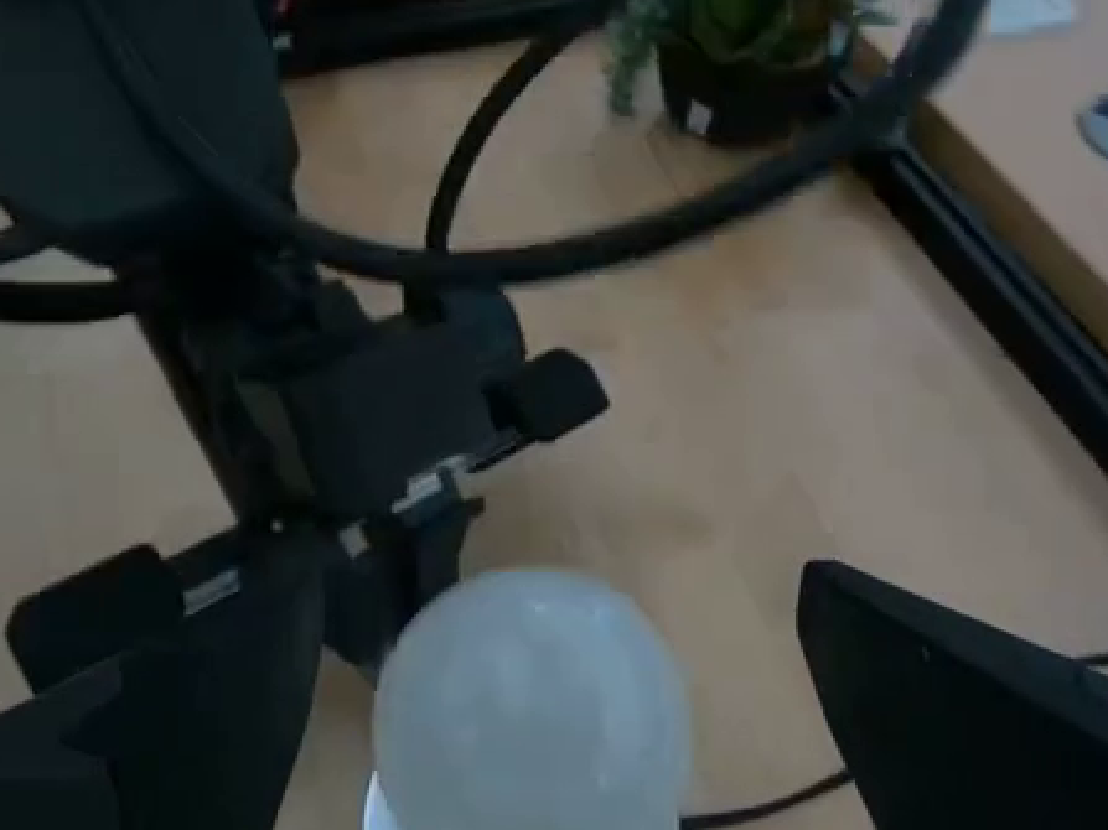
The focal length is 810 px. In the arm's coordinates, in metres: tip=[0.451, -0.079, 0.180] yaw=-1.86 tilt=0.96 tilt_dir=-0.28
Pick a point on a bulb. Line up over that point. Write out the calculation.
Bulb: at (531, 719)
Going straight down, the gripper lands at: (545, 674)
Error right in the picture ≈ -0.002 m
Error up in the picture ≈ -0.008 m
Picture right, in the arm's axes = (cos(yaw), sin(yaw)) = (cos(-1.86), sin(-1.86)) = (-0.285, -0.958)
Picture up, in the arm's axes = (-sin(yaw), cos(yaw)) = (0.958, -0.285)
Move = error right × picture right + error up × picture up = -0.002 × (-0.285, -0.958) + (-0.008) × (0.958, -0.285) = (-0.007, 0.004) m
Goal = tip + move = (0.451, -0.079) + (-0.007, 0.004) = (0.444, -0.075) m
Distance to move = √((-0.007)² + 0.004²) = 0.008 m
Lined up to begin with (within 0.02 m)? 0.008 < 0.02, so yes
